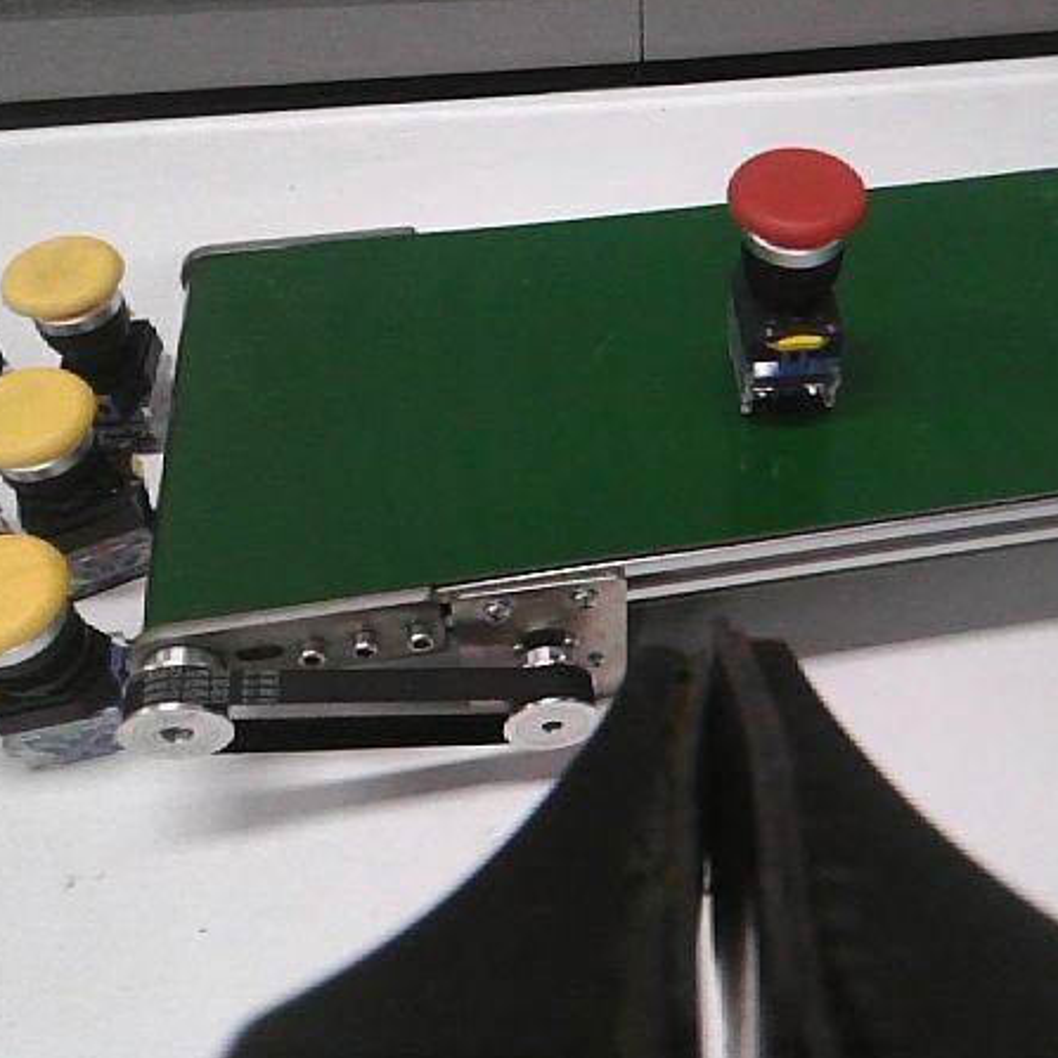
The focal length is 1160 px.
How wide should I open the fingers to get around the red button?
Approximately 1.4 inches

